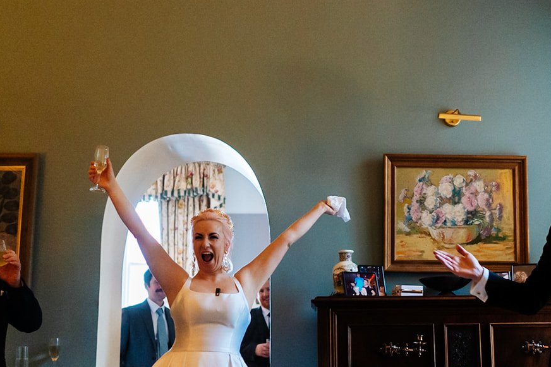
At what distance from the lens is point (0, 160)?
184 inches

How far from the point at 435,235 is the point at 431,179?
327 millimetres

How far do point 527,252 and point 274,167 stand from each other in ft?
5.00

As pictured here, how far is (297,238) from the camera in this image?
3878mm

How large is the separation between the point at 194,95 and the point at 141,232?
139cm

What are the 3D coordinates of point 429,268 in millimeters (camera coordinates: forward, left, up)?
(4438, -869, -476)

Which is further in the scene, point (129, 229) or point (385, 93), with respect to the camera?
point (385, 93)

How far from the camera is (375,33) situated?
188 inches

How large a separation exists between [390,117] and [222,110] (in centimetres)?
99

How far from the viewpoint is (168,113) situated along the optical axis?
473cm

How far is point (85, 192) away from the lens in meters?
4.65

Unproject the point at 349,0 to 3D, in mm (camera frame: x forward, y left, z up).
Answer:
(4836, -445, 1101)

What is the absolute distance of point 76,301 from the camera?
14.8ft

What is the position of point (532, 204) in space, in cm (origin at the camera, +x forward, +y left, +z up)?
(454, -149, -12)

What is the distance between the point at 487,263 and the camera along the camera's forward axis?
444cm

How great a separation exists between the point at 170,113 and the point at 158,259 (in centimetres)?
135

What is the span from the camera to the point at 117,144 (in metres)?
4.71

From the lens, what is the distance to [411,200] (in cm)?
452

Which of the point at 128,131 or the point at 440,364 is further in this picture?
the point at 128,131

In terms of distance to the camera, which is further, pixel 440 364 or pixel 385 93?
pixel 385 93

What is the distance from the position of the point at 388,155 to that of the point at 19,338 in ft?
7.58
